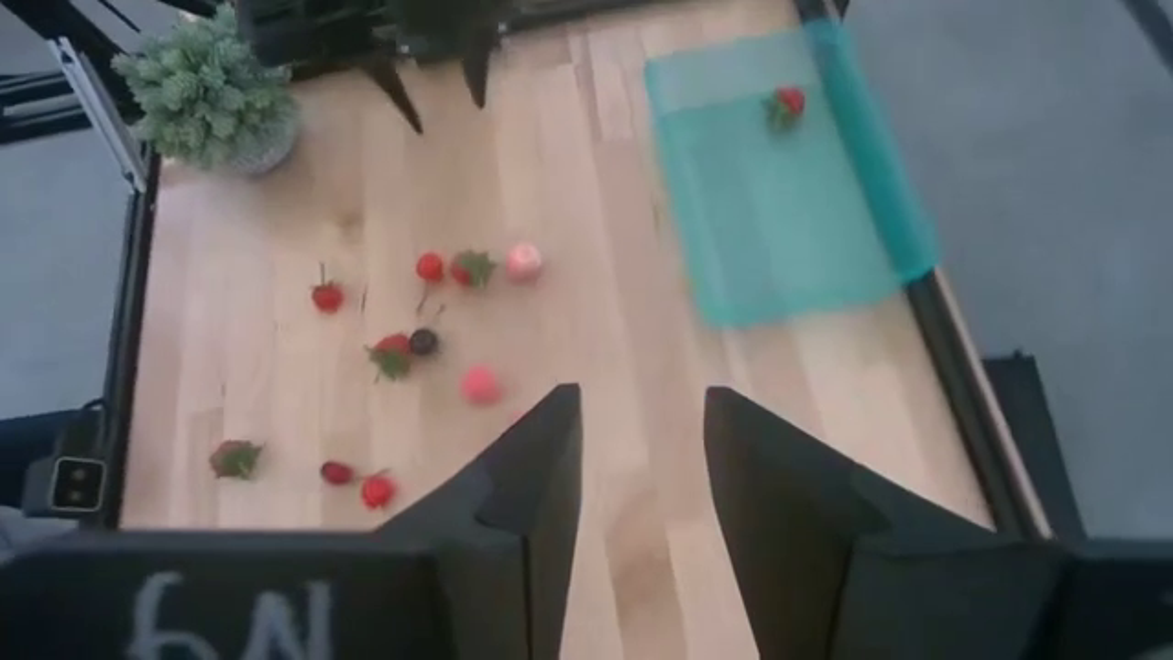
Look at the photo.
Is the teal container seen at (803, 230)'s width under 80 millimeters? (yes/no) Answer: no
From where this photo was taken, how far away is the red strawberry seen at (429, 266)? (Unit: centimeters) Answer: 55.0 centimeters
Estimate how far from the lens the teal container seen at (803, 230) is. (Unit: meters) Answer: 0.539 meters
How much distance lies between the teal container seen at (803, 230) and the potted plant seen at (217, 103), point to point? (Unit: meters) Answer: 0.538 meters
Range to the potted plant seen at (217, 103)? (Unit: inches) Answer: 20.6 inches
